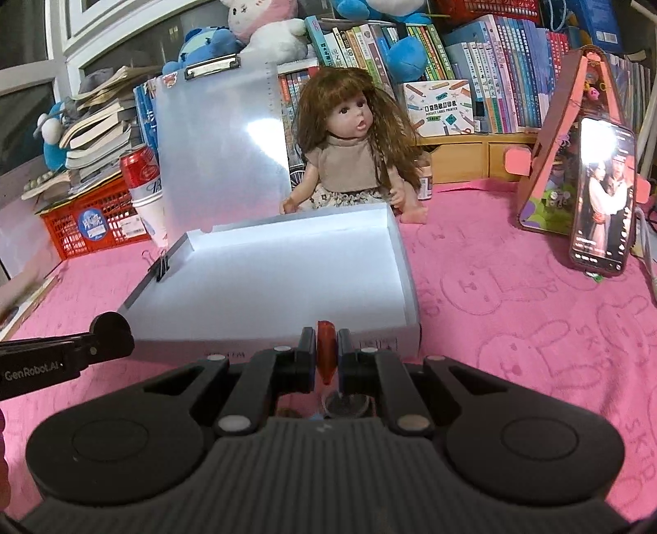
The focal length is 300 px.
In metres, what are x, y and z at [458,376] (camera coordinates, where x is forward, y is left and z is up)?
(0.077, -0.038, -0.033)

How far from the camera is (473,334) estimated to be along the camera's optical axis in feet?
0.740

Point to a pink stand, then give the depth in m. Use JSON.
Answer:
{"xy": [554, 148], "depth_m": 0.264}

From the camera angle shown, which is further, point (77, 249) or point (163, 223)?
point (77, 249)

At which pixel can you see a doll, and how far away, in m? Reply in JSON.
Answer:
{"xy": [349, 152], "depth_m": 0.412}

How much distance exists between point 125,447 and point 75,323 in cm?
43.5

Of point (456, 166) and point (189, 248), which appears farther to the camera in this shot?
point (456, 166)

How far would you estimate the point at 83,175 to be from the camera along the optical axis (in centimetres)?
47.2

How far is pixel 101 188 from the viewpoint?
483mm

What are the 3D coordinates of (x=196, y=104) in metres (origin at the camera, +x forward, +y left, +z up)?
(0.439, 0.218, 0.267)

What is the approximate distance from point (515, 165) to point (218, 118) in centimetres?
45.7

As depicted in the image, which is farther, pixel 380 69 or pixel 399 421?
pixel 380 69

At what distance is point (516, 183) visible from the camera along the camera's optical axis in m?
0.430

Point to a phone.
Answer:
(604, 197)

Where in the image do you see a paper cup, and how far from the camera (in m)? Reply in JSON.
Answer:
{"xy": [153, 217], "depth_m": 0.466}

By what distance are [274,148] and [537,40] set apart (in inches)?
21.68

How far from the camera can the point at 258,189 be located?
0.461 metres

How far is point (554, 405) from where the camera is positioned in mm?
51

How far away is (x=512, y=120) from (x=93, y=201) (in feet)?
2.789

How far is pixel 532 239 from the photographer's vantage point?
320 millimetres

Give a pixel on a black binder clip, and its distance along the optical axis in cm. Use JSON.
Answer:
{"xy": [161, 265], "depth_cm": 35.6}

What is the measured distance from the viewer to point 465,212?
0.407 meters
